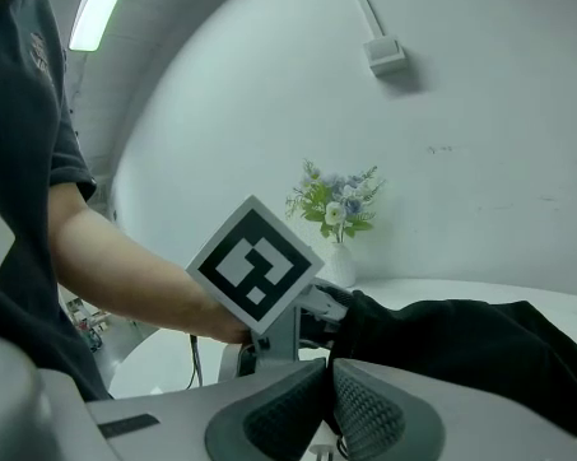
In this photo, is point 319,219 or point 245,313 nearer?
point 245,313

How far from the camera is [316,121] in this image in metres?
0.532

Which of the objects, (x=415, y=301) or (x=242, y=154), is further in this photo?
(x=242, y=154)

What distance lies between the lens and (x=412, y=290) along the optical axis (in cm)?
37.2

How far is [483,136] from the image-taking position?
28.8cm

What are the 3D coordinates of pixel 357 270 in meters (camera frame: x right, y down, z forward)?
(0.200, 0.116, 0.530)

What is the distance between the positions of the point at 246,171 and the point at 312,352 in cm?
64.1

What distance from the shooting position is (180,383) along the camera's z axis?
13.03 inches

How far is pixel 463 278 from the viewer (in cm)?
34.8

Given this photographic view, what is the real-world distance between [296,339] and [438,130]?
1.704 ft

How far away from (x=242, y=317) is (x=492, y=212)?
53.4cm

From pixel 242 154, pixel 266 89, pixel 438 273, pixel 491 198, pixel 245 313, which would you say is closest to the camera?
pixel 245 313

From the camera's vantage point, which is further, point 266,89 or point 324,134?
point 266,89

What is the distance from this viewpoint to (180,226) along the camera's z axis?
3.673ft

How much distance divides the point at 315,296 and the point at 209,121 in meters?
0.933

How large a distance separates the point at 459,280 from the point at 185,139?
127.0 cm

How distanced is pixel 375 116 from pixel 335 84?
0.509 feet

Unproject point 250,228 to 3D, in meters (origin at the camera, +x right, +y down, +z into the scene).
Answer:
(-0.023, -0.001, 0.120)

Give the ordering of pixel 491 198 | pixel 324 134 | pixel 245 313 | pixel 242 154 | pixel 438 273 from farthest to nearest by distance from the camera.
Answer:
1. pixel 242 154
2. pixel 324 134
3. pixel 438 273
4. pixel 491 198
5. pixel 245 313

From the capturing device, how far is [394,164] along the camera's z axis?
0.427m

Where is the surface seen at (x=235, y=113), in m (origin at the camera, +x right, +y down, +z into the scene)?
(-0.217, -0.450, 0.717)

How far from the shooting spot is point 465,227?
339 millimetres

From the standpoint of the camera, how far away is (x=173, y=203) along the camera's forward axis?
111.8 centimetres
